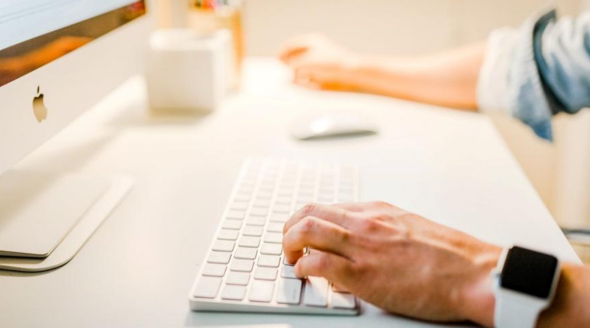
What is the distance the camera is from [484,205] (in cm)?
59

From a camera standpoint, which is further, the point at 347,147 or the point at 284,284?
the point at 347,147

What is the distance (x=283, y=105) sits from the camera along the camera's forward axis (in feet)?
3.08

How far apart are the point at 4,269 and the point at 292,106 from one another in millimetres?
558

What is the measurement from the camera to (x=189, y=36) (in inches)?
38.0

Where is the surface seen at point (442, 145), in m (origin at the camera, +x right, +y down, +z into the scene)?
(0.21, -0.03, 0.77)

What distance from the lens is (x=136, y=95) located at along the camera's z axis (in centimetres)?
97

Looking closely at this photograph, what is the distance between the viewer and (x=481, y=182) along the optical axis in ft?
2.12

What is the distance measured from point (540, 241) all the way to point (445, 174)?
168 millimetres

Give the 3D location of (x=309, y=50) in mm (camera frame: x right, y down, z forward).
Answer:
(28, -223, 1085)

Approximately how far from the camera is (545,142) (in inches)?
58.9

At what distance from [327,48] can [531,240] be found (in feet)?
2.11

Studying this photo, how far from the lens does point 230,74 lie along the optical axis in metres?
1.00

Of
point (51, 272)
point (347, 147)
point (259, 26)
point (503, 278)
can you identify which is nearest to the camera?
point (503, 278)

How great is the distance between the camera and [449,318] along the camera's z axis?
401mm

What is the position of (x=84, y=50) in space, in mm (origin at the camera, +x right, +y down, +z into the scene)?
(-235, -126, 611)

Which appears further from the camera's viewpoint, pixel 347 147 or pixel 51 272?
pixel 347 147

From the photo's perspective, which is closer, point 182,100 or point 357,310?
point 357,310

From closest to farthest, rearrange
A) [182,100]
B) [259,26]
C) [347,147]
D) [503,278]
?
[503,278] → [347,147] → [182,100] → [259,26]

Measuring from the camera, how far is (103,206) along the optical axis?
57 cm

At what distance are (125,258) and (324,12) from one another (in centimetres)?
107

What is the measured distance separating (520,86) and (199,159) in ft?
1.59

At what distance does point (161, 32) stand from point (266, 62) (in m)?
0.30
